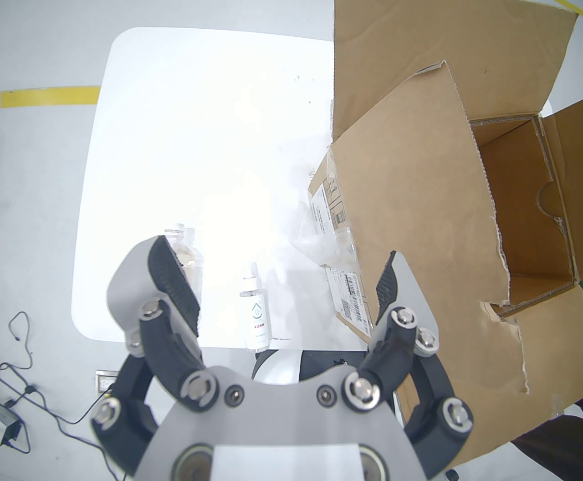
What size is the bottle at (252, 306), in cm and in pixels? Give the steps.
Real span ≈ 13.9 cm
Edges: (246, 264), (260, 352)
Apparent span = √((260 - 246)² + (352 - 264)²) = 89 px
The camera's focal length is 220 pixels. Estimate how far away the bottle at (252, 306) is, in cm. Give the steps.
Distance = focal length · real span / apparent span = 220 · 13.9 / 89 = 34.4 cm
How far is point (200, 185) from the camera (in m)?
0.381
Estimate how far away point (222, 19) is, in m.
1.057
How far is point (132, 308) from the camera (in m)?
0.084
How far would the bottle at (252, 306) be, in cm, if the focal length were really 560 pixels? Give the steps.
Distance = focal length · real span / apparent span = 560 · 13.9 / 89 = 87.5 cm
